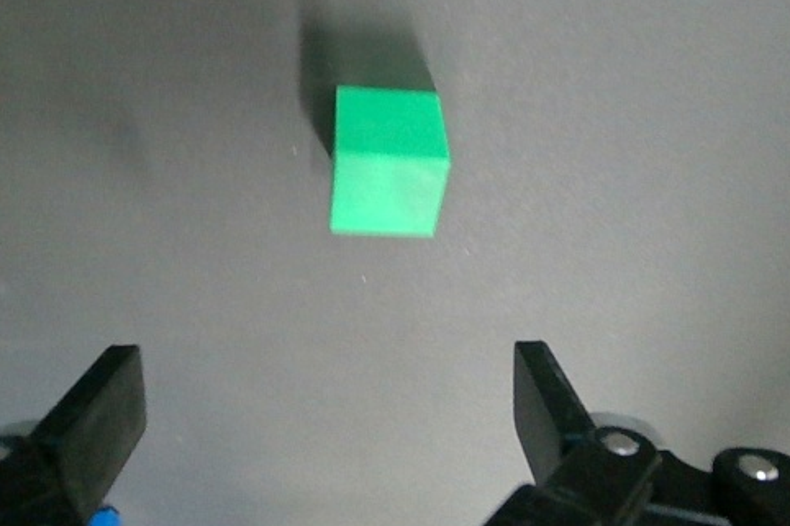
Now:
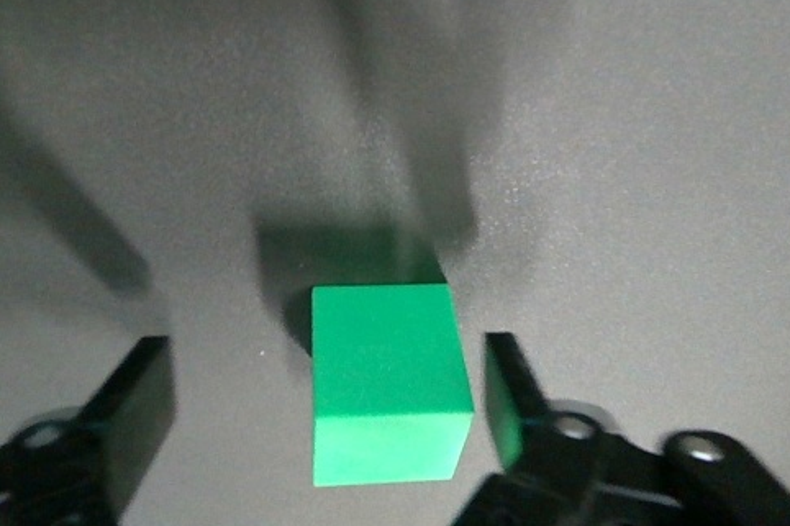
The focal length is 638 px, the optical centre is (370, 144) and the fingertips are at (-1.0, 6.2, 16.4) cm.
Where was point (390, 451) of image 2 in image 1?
[388, 190]
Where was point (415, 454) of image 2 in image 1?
[408, 201]
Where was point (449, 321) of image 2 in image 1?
[436, 113]
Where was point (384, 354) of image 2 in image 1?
[388, 124]
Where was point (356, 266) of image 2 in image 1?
[370, 70]
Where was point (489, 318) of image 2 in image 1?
[466, 128]
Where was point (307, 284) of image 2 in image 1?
[333, 81]
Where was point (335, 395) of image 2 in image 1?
[350, 142]
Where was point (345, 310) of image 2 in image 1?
[360, 99]
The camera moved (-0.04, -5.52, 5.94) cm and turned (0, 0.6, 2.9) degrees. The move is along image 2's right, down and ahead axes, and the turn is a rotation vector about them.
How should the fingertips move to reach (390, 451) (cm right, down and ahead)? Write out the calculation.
Same point in image 1: (388, 190)
Lens distortion: small
With the camera's turn undone = (388, 190) rotated by (0, -0.6, -2.9) degrees = (384, 189)
Disparity in y = 189 - 451 = -262 px
Pixels from centre = 189 - 144 = 45 px
Depth = (focal length * move down - pixels from centre * move ahead) / disparity = (638 * (-5.52) - 45 * 5.94) / (-262) = (-3521.76 - 267.3) / (-262) = -3789.06 / (-262) = 14.5 cm
Right of the camera = (x - centre x) * depth / focal length = (390 - 370) * 14.5 / 638 = 0.5 cm
Down from the camera = (y - centre y) * depth / focal length = (451 - 144) * 14.5 / 638 = 7.0 cm
Offset = (right, down, depth) - fingertips = (0.5, 7.0, 14.5) - (-1.0, 6.2, 16.4) = (1.5, 0.8, -1.9) cm
Between the fingers? yes
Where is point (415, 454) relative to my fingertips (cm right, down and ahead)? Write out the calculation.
Same point in image 1: (408, 201)
Lens distortion: small
With the camera's turn undone = (408, 201) rotated by (0, -0.6, -2.9) degrees = (404, 199)
Disparity in y = 199 - 454 = -255 px
Pixels from centre = 199 - 144 = 55 px
Depth = (focal length * move down - pixels from centre * move ahead) / disparity = (638 * (-5.52) - 55 * 5.94) / (-255) = (-3521.76 - 326.7) / (-255) = -3848.46 / (-255) = 15.1 cm
Right of the camera = (x - centre x) * depth / focal length = (415 - 370) * 15.1 / 638 = 1.1 cm
Down from the camera = (y - centre y) * depth / focal length = (454 - 144) * 15.1 / 638 = 7.3 cm
Offset = (right, down, depth) - fingertips = (1.1, 7.3, 15.1) - (-1.0, 6.2, 16.4) = (2.1, 1.1, -1.3) cm
Between the fingers? maybe
